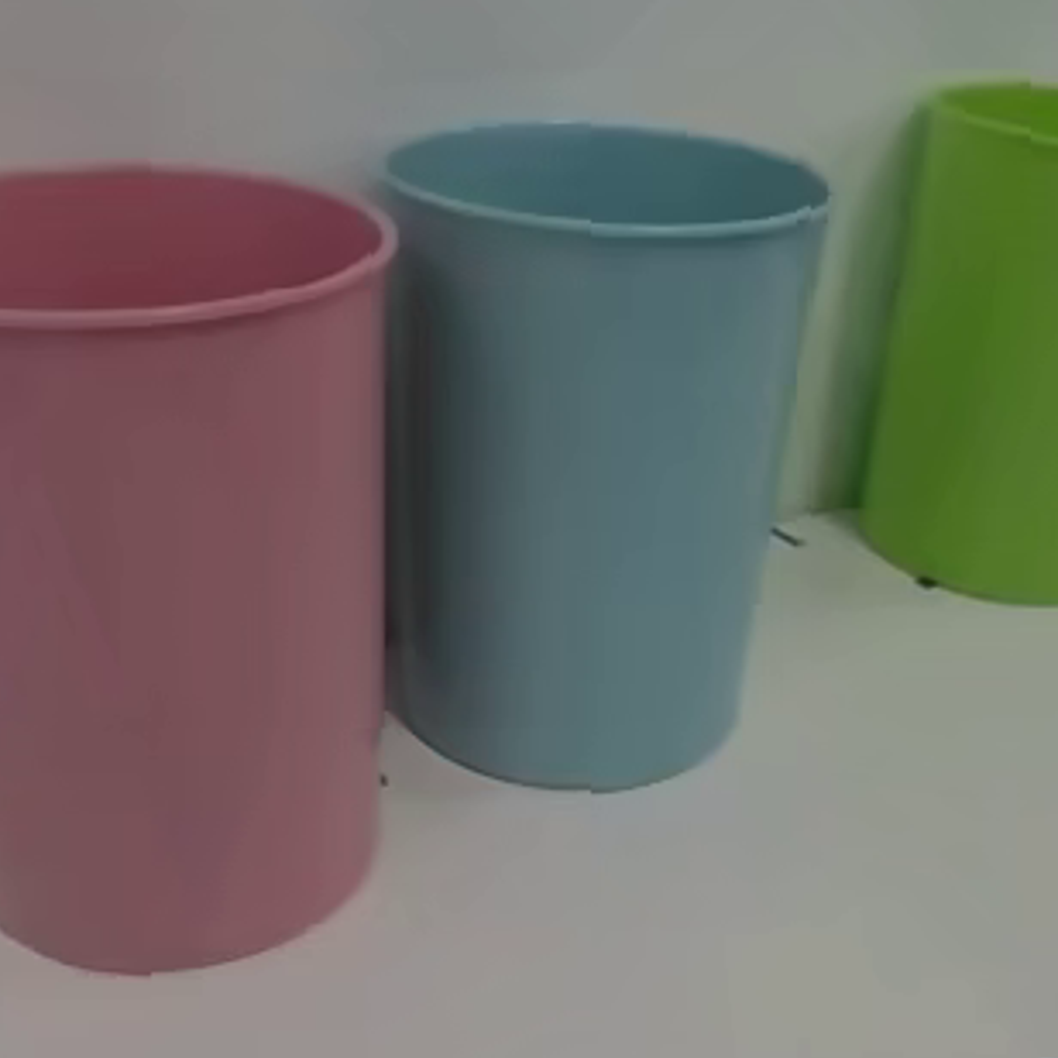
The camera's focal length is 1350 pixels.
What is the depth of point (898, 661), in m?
0.640
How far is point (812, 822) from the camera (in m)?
0.532
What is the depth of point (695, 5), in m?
0.560
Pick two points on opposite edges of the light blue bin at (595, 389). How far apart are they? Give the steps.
Physical span ≈ 26.7 cm
Edge pixels: (606, 128), (606, 788)
Apparent span = 788 - 128 = 660 px
